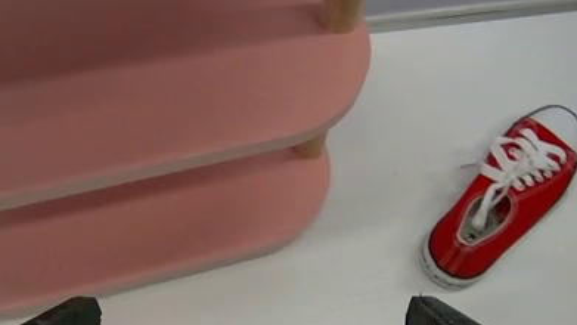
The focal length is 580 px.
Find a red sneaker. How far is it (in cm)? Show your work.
Location: (531, 161)
Opposite edges: (476, 177), (538, 221)
Size in pixels = sqrt((538 - 476)^2 + (221 - 177)^2) = 76 px
Physical size: about 7.5 cm
Depth = focal length * physical size / size in pixels = 580 * 7.5 / 76 = 57.2 cm
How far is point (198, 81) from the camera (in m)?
0.39
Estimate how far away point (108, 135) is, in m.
0.36
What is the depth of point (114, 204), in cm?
52.7
